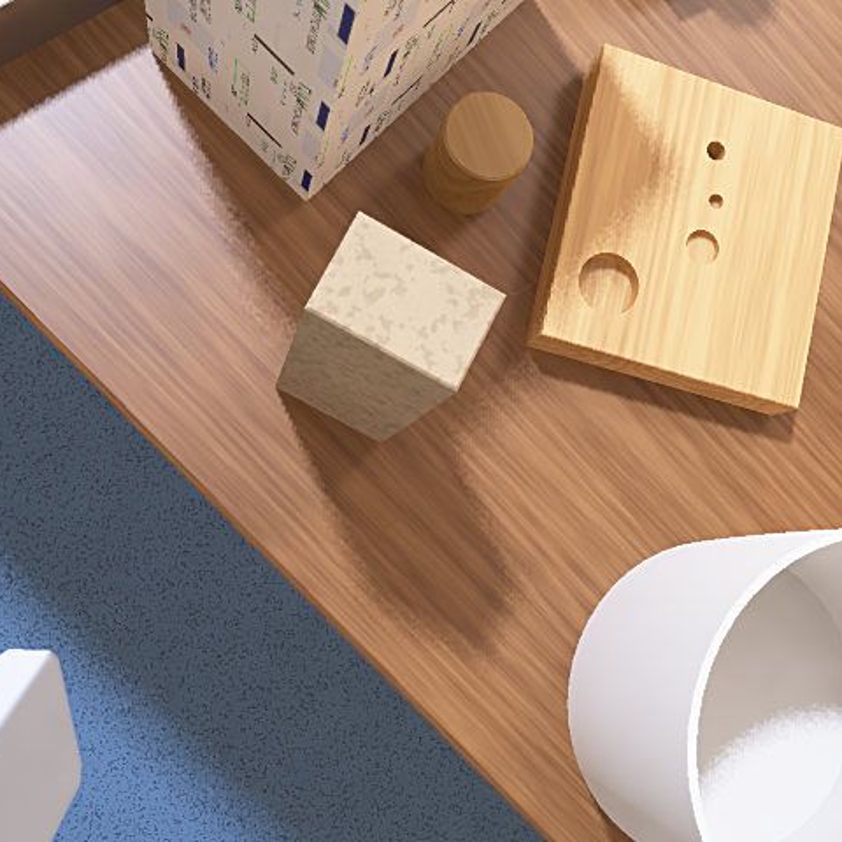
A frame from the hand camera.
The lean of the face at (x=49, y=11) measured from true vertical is 0°.
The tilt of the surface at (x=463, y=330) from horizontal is 0°.
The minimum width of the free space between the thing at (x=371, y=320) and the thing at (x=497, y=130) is 63 mm.
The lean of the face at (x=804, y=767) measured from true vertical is 90°.
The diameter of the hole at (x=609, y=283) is 24 mm.
